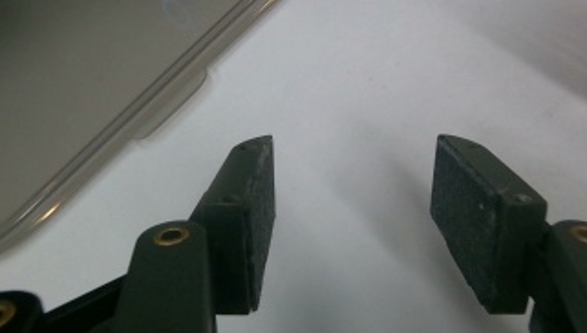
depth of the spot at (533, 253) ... 68 millimeters.
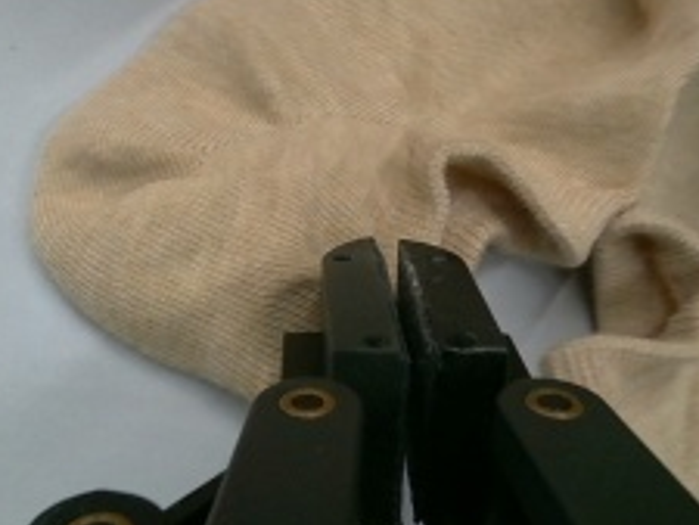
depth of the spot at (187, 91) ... 117 millimeters.
